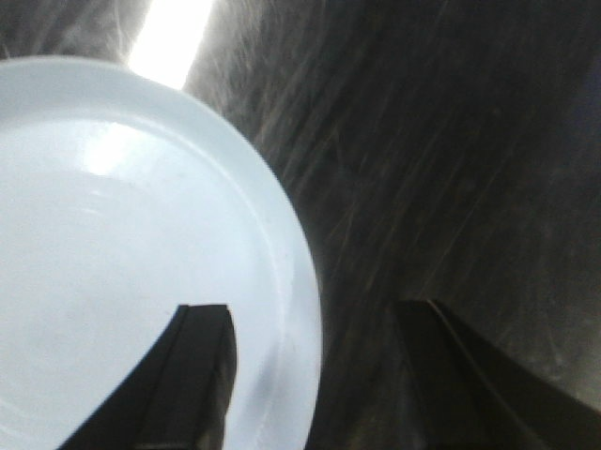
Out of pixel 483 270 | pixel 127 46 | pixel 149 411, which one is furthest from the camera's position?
pixel 127 46

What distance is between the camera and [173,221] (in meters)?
0.18

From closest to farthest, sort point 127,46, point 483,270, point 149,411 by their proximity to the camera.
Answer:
1. point 149,411
2. point 483,270
3. point 127,46

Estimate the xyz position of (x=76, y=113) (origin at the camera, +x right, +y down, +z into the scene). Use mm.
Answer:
(-90, -38, 190)

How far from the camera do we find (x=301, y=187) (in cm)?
18.1

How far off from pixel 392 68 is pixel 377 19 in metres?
0.02

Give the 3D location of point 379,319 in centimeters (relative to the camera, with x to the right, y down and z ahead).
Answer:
(2.9, 4.1, 17.6)

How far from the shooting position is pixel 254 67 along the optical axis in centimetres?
19.1

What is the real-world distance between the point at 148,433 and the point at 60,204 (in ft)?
0.45

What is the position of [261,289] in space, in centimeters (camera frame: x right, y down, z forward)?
(-1.5, 3.0, 17.4)

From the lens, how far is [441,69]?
187 mm

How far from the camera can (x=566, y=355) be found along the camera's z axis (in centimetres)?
17.8

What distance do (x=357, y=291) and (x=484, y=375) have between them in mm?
95

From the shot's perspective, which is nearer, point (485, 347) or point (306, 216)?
point (485, 347)

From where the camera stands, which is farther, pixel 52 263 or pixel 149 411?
pixel 52 263

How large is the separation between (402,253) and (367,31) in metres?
0.09

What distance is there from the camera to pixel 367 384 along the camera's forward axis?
0.582 feet

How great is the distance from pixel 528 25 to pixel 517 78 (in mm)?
23

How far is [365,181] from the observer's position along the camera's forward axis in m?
0.18

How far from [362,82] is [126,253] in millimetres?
113

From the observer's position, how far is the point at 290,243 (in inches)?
6.93

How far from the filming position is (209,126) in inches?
7.27

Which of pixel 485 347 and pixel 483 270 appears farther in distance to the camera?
pixel 483 270
